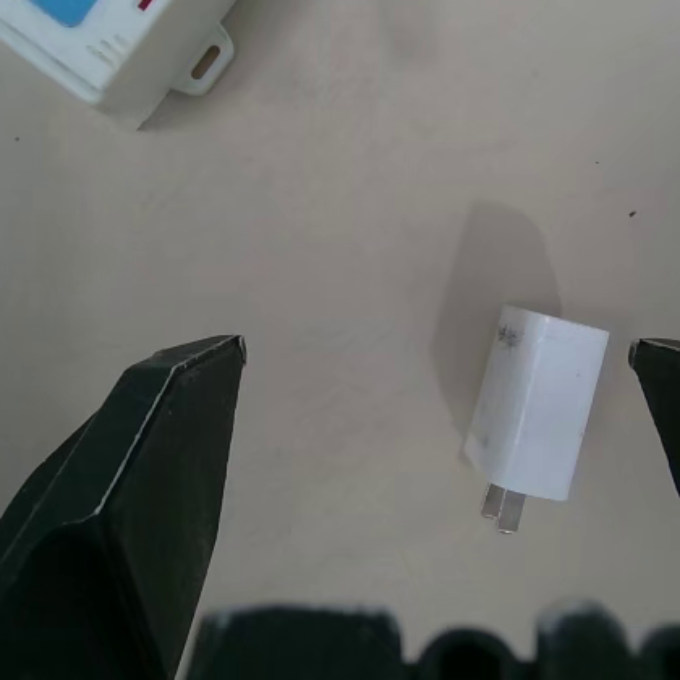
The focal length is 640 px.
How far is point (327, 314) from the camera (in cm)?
19.9
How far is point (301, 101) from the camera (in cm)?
19.3
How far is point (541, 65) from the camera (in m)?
0.201
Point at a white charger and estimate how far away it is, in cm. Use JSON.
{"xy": [527, 433], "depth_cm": 17.6}
